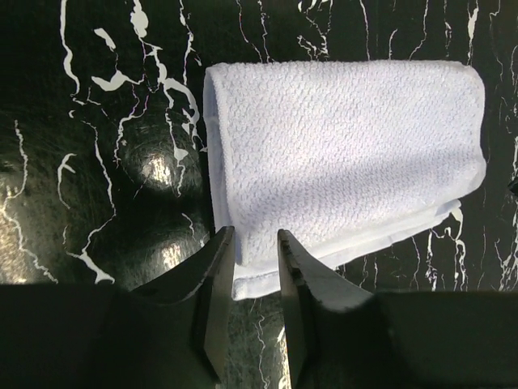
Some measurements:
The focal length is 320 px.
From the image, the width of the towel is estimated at 15 centimetres.
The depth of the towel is 21 centimetres.
